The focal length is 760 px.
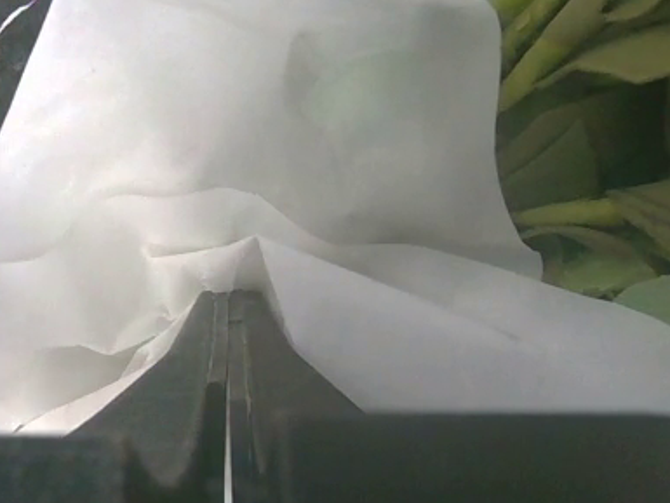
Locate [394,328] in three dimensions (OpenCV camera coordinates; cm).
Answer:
(0.8, 1.1, 11.4)

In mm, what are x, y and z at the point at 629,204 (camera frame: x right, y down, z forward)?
(37, -6, 101)

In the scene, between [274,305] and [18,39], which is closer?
[274,305]

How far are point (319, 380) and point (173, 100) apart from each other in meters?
0.055

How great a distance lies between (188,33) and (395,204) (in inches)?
1.64

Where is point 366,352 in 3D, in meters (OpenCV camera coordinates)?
(0.004, 0.015, 0.114)

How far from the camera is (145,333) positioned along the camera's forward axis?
5.58 inches

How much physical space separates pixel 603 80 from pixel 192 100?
0.204 ft

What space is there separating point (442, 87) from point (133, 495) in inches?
3.10

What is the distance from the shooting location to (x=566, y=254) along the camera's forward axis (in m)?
0.116

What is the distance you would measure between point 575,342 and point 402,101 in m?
0.041

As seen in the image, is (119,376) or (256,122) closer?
(256,122)

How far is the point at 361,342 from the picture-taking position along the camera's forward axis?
114 millimetres

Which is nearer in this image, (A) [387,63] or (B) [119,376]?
(A) [387,63]

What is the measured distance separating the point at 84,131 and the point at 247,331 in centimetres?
4.7

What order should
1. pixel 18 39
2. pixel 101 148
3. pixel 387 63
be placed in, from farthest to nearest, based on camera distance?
pixel 18 39, pixel 101 148, pixel 387 63

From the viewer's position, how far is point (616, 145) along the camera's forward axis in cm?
10.4

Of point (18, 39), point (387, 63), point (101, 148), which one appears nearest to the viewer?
point (387, 63)

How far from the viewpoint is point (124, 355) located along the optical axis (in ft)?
0.469

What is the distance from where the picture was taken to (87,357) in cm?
14.2

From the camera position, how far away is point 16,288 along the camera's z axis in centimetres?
13.5

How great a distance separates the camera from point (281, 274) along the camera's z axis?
11.9 cm

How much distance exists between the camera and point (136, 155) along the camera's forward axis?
131mm
